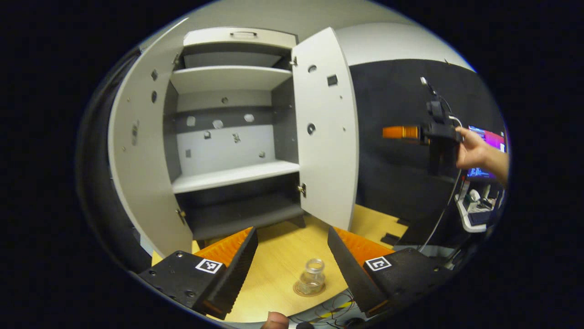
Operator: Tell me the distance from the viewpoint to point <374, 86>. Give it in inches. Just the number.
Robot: 39.2
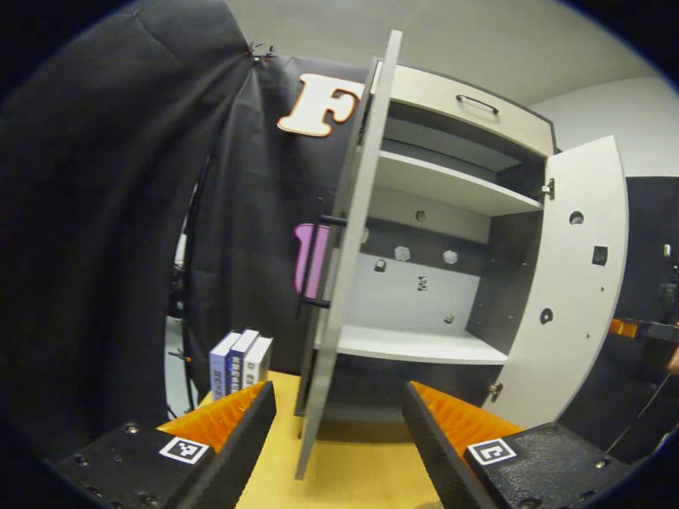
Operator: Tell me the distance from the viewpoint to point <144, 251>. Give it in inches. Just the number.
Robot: 22.7
